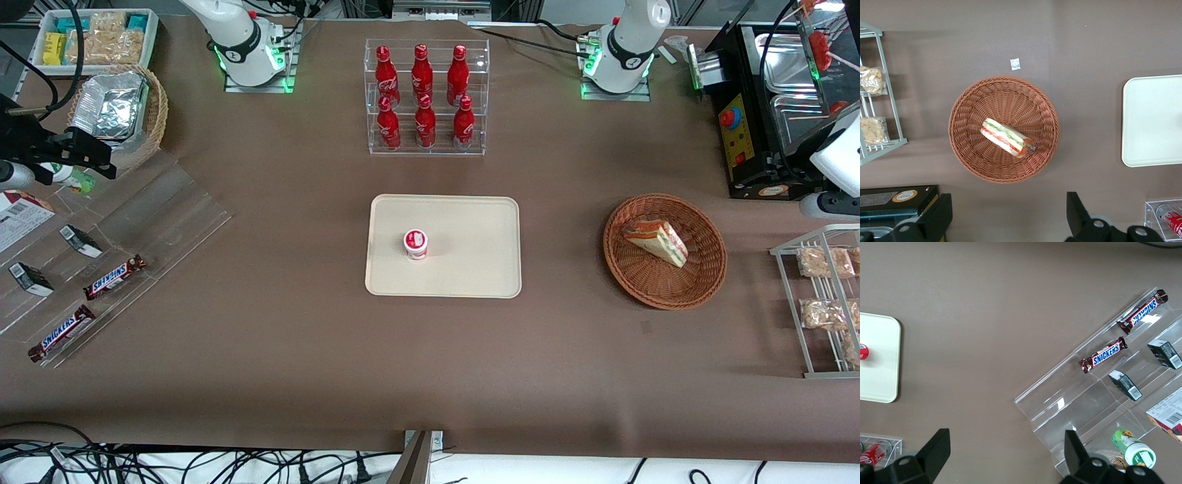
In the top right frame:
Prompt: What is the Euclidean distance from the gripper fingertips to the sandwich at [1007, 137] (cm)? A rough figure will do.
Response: 32 centimeters.

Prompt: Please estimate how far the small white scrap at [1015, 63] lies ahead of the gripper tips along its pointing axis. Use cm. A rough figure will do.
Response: 41 centimeters.

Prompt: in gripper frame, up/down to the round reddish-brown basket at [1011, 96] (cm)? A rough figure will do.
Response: 7 centimeters up.

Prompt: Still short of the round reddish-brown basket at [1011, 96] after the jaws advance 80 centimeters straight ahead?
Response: No.

